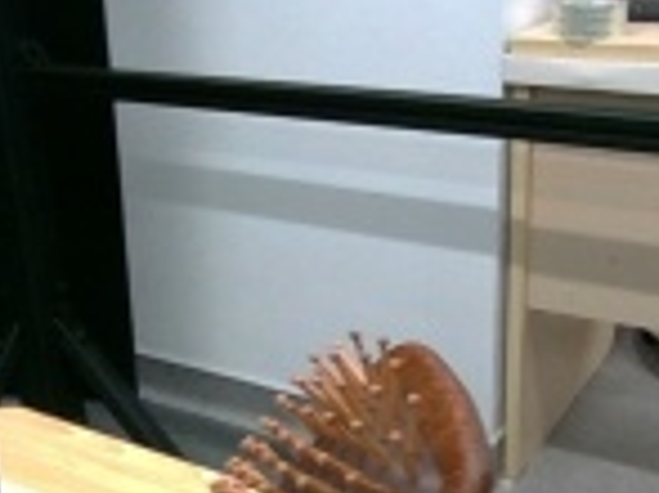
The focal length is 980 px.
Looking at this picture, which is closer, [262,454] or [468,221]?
[262,454]

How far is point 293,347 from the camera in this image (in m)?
1.74

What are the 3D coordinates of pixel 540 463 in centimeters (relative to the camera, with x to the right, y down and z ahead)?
(37.1, 38.2, 167.8)

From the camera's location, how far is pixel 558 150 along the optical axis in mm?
1420

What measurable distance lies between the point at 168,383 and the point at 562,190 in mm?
907

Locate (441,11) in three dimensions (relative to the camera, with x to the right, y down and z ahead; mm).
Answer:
(161, -332, 1408)

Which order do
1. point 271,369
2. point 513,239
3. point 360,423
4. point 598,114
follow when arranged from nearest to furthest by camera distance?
point 360,423
point 598,114
point 513,239
point 271,369

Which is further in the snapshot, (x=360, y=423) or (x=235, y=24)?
(x=235, y=24)

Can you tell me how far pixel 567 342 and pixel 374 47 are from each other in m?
0.67

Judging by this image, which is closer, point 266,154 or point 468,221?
point 468,221

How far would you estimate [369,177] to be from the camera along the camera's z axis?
1561mm

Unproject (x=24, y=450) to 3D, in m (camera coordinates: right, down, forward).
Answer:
(-0.203, 0.137, 0.646)

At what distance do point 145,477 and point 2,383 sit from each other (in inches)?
42.23

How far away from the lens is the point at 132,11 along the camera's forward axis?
1.70m

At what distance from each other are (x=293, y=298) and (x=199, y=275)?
8.31 inches

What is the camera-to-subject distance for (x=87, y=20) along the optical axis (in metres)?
1.47

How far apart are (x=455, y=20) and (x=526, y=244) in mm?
354

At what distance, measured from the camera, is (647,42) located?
1326 mm

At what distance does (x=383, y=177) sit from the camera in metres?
1.55

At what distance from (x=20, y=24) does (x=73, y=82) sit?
13.2 centimetres

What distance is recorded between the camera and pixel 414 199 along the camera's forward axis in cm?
153.1

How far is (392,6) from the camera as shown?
1.44m

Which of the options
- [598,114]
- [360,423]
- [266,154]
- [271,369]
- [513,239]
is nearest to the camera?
[360,423]
